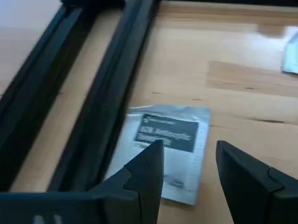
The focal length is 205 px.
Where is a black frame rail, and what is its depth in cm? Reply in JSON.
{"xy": [100, 108], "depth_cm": 13.1}
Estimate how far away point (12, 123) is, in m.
0.128
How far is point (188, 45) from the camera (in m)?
0.170
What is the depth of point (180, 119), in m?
0.138
